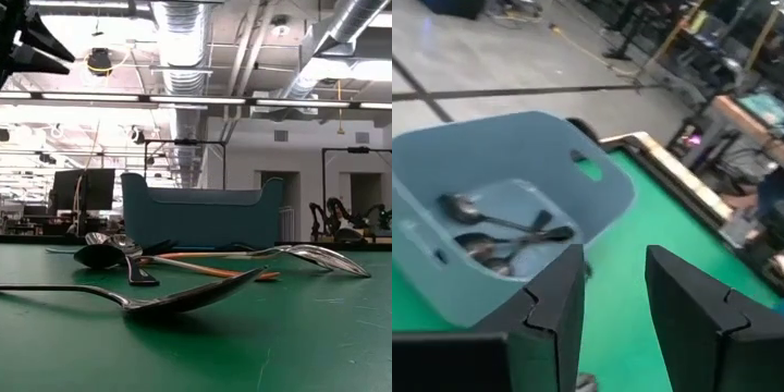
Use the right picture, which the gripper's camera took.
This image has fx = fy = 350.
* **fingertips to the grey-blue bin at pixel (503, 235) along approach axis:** 0.305 meters
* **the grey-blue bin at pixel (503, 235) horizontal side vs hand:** Left
